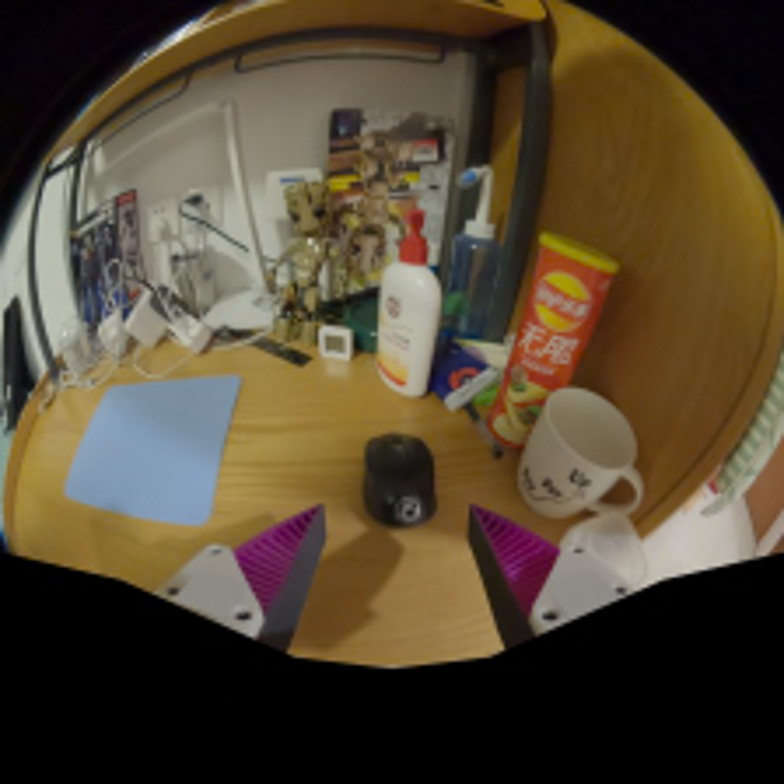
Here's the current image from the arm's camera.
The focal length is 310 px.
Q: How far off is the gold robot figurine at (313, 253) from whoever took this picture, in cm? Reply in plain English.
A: Close to 40.4 cm.
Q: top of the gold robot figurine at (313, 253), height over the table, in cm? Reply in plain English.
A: It reaches 21.9 cm.
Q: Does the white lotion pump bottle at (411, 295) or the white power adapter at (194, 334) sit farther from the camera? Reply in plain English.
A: I think the white power adapter.
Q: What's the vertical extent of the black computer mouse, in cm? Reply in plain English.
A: It's 3.8 cm tall.
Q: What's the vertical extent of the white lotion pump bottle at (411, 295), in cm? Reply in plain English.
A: Its top is 17.1 cm up.
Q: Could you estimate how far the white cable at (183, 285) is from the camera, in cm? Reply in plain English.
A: Looks like 41.4 cm.
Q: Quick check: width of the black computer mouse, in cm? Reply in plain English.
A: It's about 5.2 cm across.
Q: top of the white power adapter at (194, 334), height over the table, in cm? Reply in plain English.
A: Its top is 5.2 cm up.
